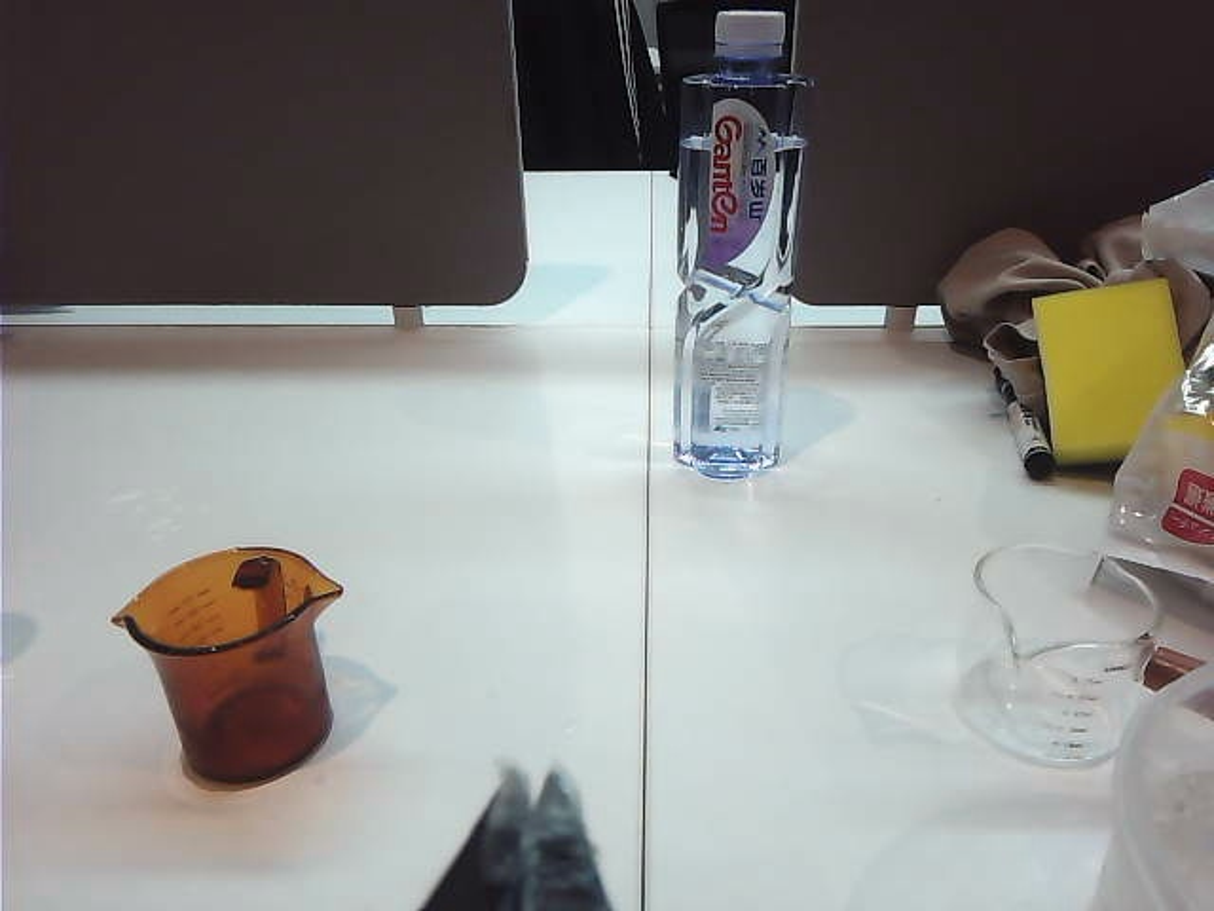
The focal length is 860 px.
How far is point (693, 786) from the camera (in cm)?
29.2
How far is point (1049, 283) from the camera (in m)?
0.56
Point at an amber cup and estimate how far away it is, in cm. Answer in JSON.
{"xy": [236, 663], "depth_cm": 27.0}
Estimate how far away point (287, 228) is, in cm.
66.8
